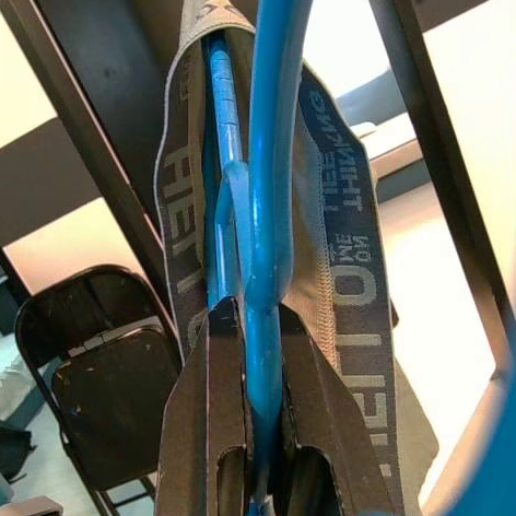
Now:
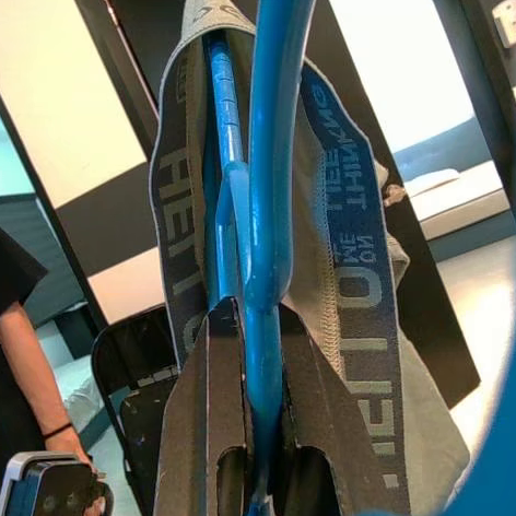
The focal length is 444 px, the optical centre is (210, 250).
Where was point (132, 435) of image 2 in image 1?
[67, 406]
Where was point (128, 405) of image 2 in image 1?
[60, 376]
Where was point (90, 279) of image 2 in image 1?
[5, 249]
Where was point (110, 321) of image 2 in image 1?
[33, 292]
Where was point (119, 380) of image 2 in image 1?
[48, 352]
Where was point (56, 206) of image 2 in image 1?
out of view
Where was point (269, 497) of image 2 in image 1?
on the gripper
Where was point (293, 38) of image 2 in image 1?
on the gripper
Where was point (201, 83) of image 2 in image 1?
moved
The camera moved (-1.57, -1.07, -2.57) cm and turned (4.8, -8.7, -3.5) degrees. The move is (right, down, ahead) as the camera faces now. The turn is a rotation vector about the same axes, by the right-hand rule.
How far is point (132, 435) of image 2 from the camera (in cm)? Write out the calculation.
In image 1: (67, 406)
Lens distortion: small
Corrected for the turn = (67, 406) rotated by (-4.8, 8.7, 3.5) degrees = (125, 435)
Shift in x = 125 − 132 = -7 px, too small to triangulate
Depth by eye ≈ 113.4 cm
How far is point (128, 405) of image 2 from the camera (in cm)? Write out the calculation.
In image 1: (60, 376)
Lens distortion: small
Corrected for the turn = (60, 376) rotated by (-4.8, 8.7, 3.5) degrees = (121, 404)
Shift in x = 121 − 128 = -7 px, too small to triangulate
Depth by eye ≈ 116.1 cm
